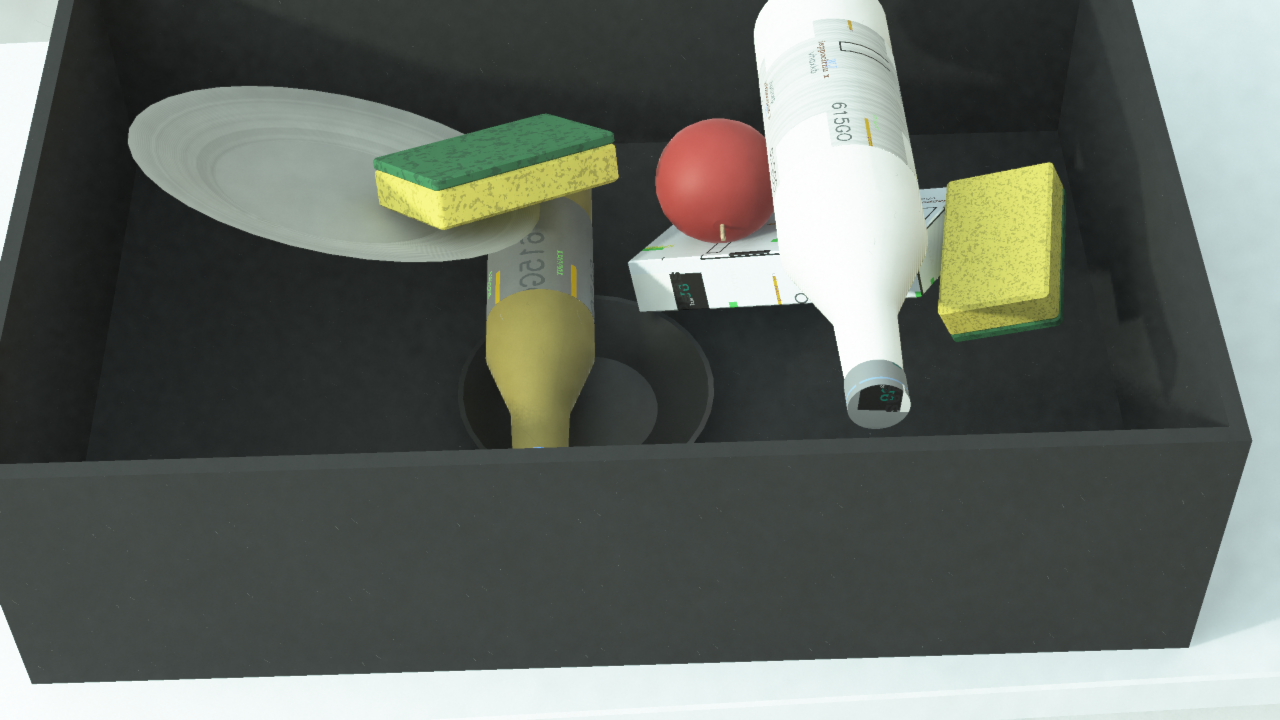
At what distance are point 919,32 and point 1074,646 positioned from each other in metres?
0.402

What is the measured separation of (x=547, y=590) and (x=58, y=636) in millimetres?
248

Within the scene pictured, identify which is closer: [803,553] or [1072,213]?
[803,553]

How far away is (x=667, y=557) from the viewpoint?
3.551ft

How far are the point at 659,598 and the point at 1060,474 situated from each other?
0.209 metres

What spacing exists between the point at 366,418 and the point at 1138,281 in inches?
17.15

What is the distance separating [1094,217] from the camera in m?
1.310

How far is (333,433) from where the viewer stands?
1.254 m

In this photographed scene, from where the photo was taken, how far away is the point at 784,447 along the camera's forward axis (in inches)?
40.48

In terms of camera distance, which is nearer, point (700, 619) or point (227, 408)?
point (700, 619)

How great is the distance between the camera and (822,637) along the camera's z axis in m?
1.138

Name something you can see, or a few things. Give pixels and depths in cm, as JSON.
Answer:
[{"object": "bottle", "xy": [543, 321], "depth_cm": 119.8}]

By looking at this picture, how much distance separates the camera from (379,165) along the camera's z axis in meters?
1.204

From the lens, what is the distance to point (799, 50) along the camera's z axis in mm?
1202

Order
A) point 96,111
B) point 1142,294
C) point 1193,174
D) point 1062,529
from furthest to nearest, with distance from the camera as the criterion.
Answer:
point 1193,174 > point 96,111 > point 1142,294 > point 1062,529

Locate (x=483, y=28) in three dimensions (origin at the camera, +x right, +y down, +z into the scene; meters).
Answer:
(-0.094, -0.199, 1.335)

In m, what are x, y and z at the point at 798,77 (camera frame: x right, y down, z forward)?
(0.085, -0.151, 1.187)

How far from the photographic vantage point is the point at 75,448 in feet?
4.005
